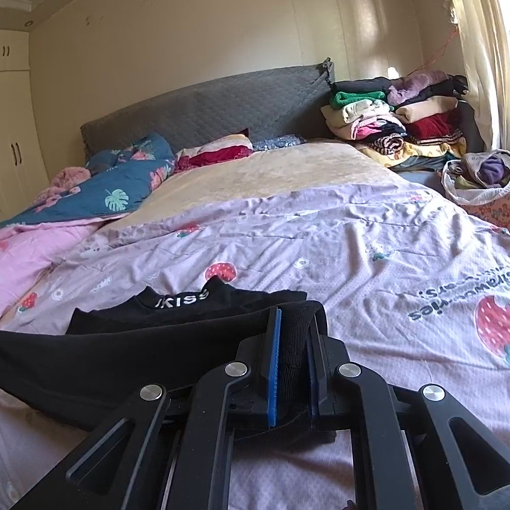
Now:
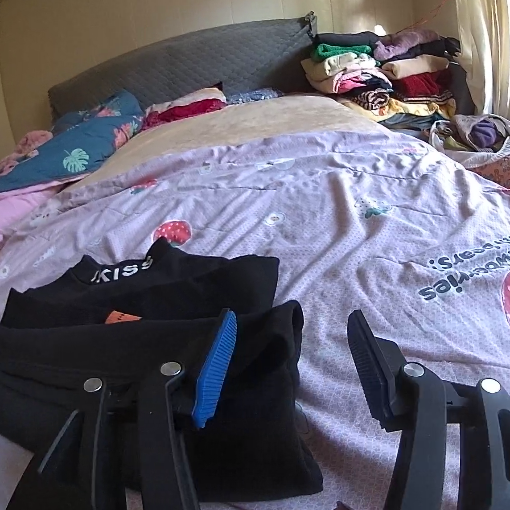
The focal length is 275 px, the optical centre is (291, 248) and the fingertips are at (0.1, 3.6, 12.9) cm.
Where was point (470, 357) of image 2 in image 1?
[442, 357]
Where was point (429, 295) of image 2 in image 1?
[416, 317]
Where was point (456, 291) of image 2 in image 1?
[437, 313]
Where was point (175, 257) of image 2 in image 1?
[227, 290]
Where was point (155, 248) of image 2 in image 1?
[210, 283]
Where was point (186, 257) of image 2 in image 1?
[236, 290]
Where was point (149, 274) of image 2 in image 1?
[206, 303]
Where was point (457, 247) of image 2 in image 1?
[443, 280]
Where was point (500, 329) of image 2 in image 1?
[471, 339]
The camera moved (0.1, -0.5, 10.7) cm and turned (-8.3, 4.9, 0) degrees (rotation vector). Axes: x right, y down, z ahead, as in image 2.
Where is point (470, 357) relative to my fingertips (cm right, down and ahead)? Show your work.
In image 1: (442, 357)
Lens distortion: too large to triangulate
Depth by eye ≈ 16.7 cm
Right of the camera ≈ 13.9 cm
Down from the camera ≈ 8.5 cm
From the fingertips = (right, down, depth) − fingertips = (13.9, 8.5, 16.7) − (0.1, 3.6, 12.9) = (13.8, 4.9, 3.8) cm
Would closing now pinch that exact spot? no
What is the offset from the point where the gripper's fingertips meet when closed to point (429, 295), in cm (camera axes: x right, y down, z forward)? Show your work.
In image 1: (416, 317)
Lens distortion: noticeable, but triangulation still works here
Without the rotation = (416, 317) rotated by (8.3, -4.9, 0) degrees = (386, 274)
Shift in x = 386 − 429 = -43 px
Pixels from centre = 386 − 291 = 95 px
Depth = (focal length × move right − pixels from centre × move ahead) ÷ shift = (275 × 0.1 − 95 × 10.7) ÷ (-43) = (27.5 − 1016.5) ÷ (-43) = -989 ÷ (-43) = 23.0 cm
Right of the camera ≈ 12.9 cm
Down from the camera ≈ 4.5 cm
From the fingertips = (right, down, depth) − fingertips = (12.9, 4.5, 23.0) − (0.1, 3.6, 12.9) = (12.8, 0.9, 10.1) cm
Would closing now pinch that exact spot? no
